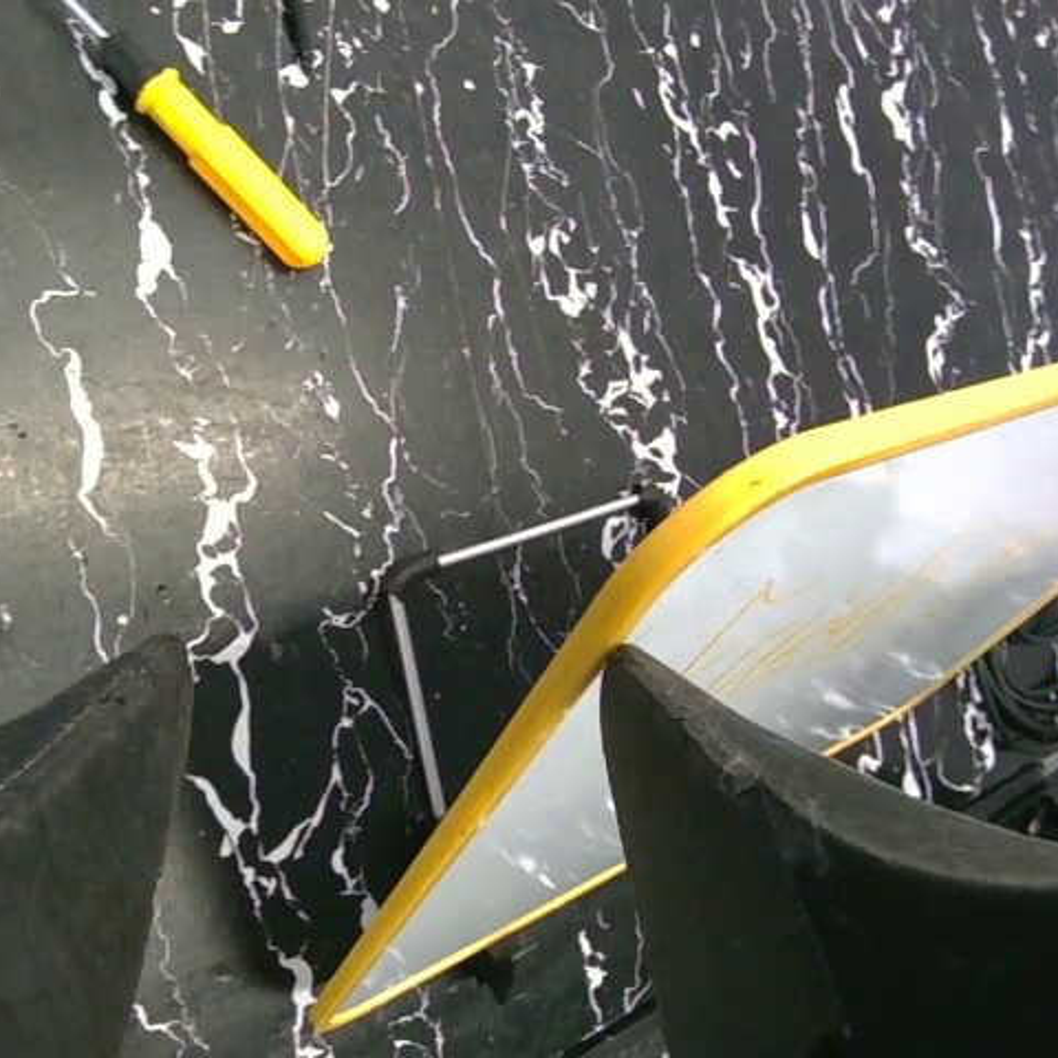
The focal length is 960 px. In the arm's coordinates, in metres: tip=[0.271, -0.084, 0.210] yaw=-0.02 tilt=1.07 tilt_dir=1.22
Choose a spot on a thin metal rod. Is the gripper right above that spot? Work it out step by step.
Thin metal rod: at (627, 501)
Going straight down, the gripper lands at: (92, 642)
Error right in the picture ≈ 0.239 m
Error up in the picture ≈ 0.066 m
Picture right, in the arm's axes = (cos(yaw), sin(yaw)) = (cos(-0.02), sin(-0.02)) = (1.000, -0.020)
Picture up, in the arm's axes = (-sin(yaw), cos(yaw)) = (0.020, 1.000)
Move = error right × picture right + error up × picture up = 0.239 × (1.000, -0.020) + 0.066 × (0.020, 1.000) = (0.240, 0.061) m
Target = tip + move = (0.271, -0.084) + (0.240, 0.061) = (0.511, -0.023) m
Length of the move = √(0.240² + 0.061²) = 0.248 m
Lined up (within 0.02 m)? 0.248 ≥ 0.02, so no
